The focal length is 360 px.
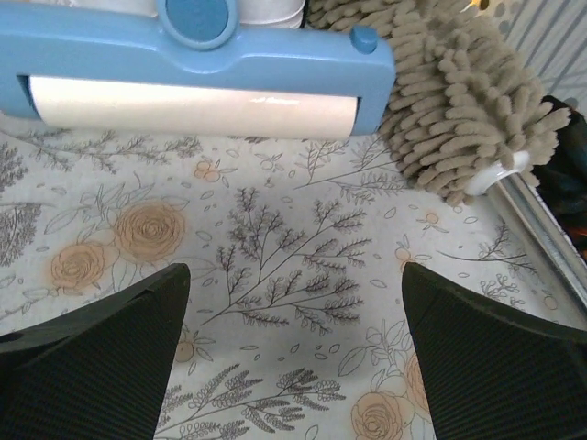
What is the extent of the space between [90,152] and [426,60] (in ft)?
0.693

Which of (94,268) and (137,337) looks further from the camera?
(94,268)

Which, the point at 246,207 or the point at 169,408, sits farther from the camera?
the point at 246,207

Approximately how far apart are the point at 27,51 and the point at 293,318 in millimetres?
183

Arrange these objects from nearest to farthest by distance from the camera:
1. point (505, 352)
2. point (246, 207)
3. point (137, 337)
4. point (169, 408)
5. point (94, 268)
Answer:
point (505, 352) → point (137, 337) → point (169, 408) → point (94, 268) → point (246, 207)

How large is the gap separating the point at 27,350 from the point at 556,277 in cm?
24.0

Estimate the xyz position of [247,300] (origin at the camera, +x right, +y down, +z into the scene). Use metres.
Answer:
(-0.025, 0.039, 0.186)

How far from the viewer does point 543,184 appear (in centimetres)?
25.2

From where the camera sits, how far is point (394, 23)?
22.3 cm

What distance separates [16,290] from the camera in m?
0.169

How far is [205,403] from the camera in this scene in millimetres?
161

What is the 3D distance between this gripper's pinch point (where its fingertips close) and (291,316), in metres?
0.046

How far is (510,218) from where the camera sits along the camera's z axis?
215 mm

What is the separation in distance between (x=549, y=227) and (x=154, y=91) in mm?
234

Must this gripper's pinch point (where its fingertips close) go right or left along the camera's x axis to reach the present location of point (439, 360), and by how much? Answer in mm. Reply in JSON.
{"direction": "right", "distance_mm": 45}

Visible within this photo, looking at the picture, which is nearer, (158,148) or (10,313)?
(10,313)

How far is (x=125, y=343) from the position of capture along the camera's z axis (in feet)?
0.306

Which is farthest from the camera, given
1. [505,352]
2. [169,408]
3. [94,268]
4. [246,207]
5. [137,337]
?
[246,207]

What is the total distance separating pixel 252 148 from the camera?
0.229 m

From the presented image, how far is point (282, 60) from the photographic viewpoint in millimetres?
184

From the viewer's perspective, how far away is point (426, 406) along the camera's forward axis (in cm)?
17.2

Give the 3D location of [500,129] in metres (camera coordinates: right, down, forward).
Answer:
(0.118, -0.055, 0.202)

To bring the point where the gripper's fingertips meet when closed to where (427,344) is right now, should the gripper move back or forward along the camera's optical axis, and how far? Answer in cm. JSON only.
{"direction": "back", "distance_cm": 3.1}

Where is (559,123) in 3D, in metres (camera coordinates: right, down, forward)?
(0.156, -0.060, 0.208)

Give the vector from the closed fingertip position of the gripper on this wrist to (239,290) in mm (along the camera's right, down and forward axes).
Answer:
(-29, 16, 38)

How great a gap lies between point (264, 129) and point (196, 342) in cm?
12.6

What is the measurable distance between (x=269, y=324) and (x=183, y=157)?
4.48 inches
